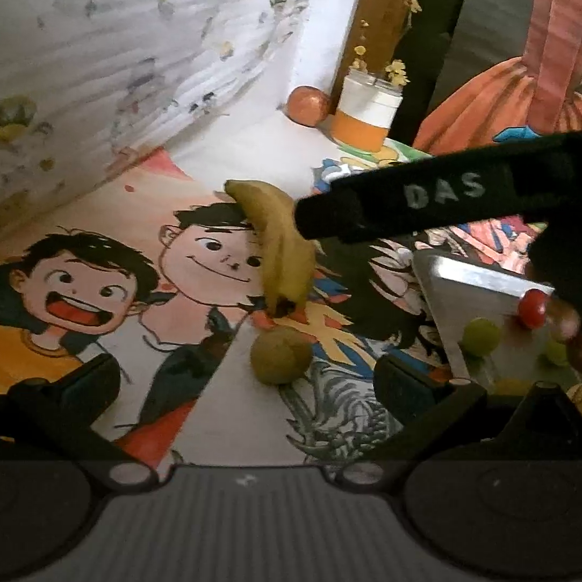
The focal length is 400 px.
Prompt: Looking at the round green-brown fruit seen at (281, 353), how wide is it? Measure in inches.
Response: Probably around 1.1in.

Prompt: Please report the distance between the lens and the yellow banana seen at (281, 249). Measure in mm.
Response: 212mm, roughly.

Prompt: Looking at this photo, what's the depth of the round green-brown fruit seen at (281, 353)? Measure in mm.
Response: Maybe 167mm.

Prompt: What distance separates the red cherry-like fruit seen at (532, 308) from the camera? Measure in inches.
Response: Maybe 10.0in.

